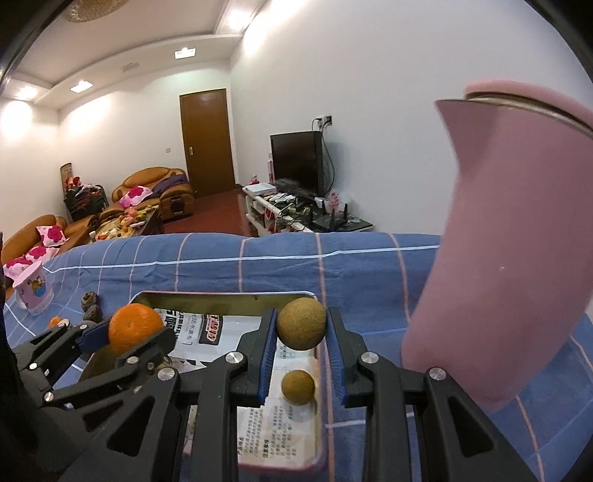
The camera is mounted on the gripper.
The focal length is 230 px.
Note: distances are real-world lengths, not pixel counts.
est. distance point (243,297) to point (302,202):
138.0 cm
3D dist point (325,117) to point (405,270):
149.0 cm
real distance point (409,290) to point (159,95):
468.8 cm
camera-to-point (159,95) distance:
277.3 cm
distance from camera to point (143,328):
12.4 cm
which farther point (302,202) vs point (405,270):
point (302,202)
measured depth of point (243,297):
21.1 cm
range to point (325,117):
136.0 cm
